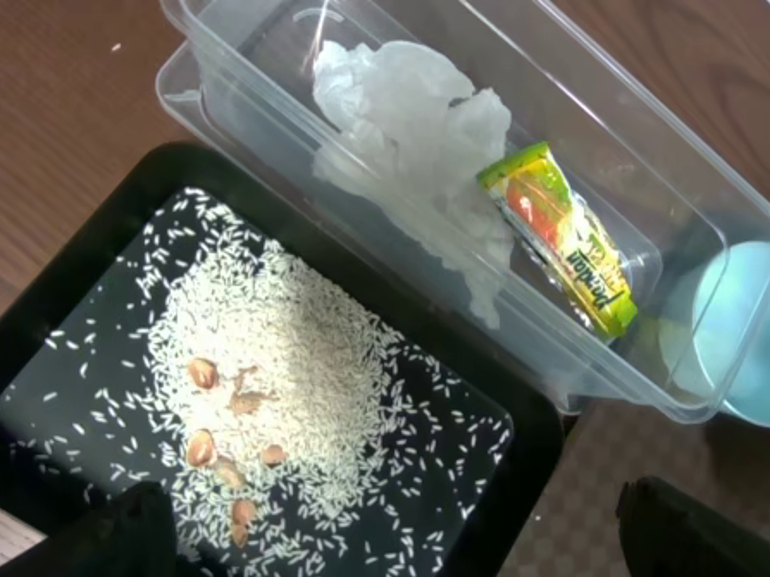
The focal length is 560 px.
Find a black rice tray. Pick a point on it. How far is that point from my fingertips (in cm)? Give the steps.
Where the fingertips would meet: at (387, 509), depth ≈ 9.5 cm
Black rice tray: at (383, 441), depth ≈ 32.5 cm
Forward = object depth - fingertip depth = 32.5 - 9.5 = 23.0 cm
Right of the fingertips ≈ -0.5 cm
Down from the fingertips ≈ 4.2 cm
Straight-line distance = sqrt(forward^2 + right^2 + down^2) = sqrt(23.0^2 + (-0.5)^2 + 4.2^2) = 23.4 cm
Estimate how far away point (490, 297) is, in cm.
29.4
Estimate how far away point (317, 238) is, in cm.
32.3
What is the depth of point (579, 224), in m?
0.36
